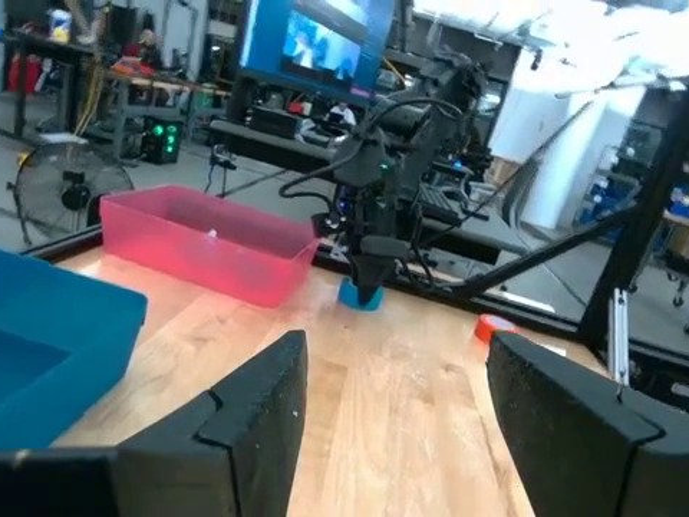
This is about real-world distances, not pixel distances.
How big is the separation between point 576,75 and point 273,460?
5.413 meters

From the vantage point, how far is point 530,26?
4532 mm

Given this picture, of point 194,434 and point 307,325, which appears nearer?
point 194,434

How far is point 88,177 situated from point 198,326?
2312 millimetres

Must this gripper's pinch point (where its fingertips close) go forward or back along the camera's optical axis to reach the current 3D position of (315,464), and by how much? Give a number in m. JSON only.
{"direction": "forward", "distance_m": 0.229}

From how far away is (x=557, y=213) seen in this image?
493.6cm

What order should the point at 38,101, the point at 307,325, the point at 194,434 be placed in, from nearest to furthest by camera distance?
the point at 194,434, the point at 307,325, the point at 38,101

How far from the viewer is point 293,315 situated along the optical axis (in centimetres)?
56.2

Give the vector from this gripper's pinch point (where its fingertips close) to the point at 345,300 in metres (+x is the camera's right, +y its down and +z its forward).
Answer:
(-0.011, 0.038, 0.532)

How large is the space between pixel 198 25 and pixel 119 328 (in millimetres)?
5122

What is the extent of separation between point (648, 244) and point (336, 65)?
2.980 feet

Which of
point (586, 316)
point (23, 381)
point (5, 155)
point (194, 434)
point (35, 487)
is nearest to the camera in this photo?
point (35, 487)

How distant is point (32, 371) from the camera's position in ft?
1.144

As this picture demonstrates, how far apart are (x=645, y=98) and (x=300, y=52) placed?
4774 mm

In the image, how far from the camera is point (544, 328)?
29.33 inches

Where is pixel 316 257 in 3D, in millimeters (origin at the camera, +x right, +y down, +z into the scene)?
(-45, -1, 751)

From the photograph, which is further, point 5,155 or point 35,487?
point 5,155

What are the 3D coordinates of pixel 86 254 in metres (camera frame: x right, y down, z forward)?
(-0.314, -0.004, 0.567)

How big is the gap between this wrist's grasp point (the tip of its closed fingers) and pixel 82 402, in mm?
289

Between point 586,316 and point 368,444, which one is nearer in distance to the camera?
point 368,444

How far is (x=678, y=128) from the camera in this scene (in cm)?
65.0

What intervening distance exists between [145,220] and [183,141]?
4760 mm

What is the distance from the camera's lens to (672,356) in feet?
2.479

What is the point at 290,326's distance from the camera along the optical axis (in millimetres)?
536

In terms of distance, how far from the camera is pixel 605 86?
15.037 feet

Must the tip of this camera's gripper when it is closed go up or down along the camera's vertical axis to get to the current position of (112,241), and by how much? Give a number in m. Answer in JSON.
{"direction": "up", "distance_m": 0.040}

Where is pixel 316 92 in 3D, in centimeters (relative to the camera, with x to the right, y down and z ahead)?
(-7.4, -43.8, 123.4)
